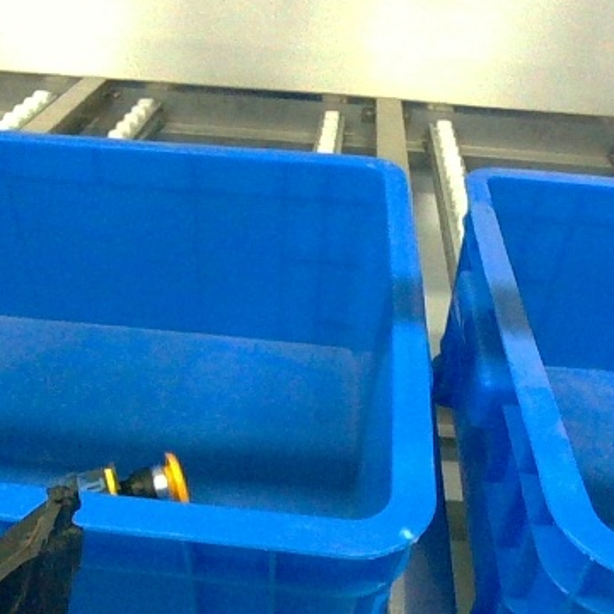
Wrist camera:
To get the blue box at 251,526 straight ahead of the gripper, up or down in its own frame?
down
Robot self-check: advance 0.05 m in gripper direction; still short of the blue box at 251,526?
yes
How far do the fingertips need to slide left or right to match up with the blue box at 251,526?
2.3 cm left
